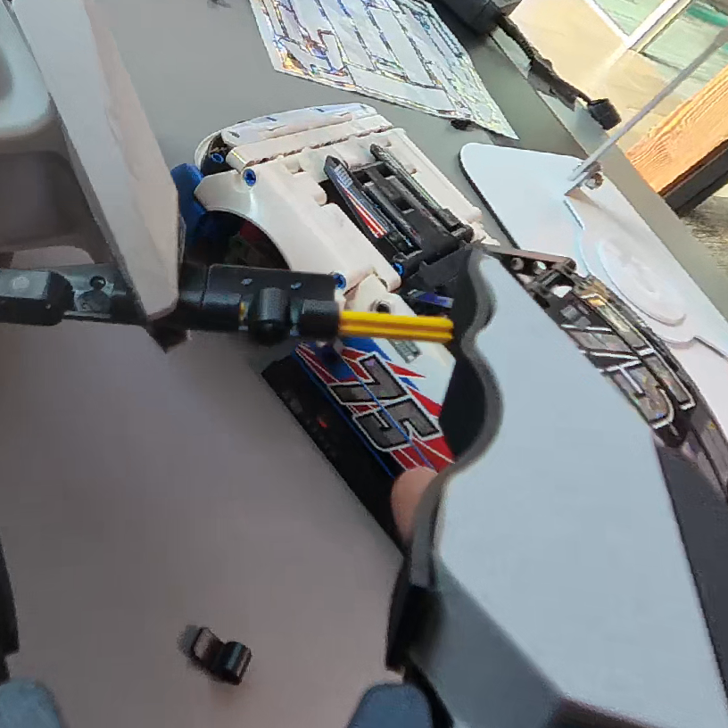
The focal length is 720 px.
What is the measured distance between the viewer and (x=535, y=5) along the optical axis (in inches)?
139.94

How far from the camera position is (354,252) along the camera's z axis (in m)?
0.246

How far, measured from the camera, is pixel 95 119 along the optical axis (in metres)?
0.113

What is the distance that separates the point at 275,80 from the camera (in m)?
0.378

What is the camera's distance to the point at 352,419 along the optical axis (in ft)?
0.843

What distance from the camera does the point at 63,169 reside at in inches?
5.60

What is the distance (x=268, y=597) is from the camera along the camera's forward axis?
0.696 ft

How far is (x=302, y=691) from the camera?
0.668ft
